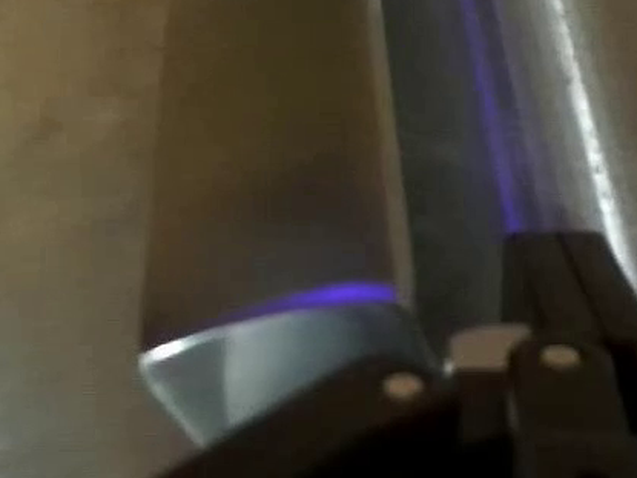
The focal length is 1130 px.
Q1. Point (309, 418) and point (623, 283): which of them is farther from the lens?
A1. point (623, 283)

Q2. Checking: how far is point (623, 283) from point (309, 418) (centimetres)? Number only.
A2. 5.5

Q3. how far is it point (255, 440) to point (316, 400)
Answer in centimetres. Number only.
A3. 1.0

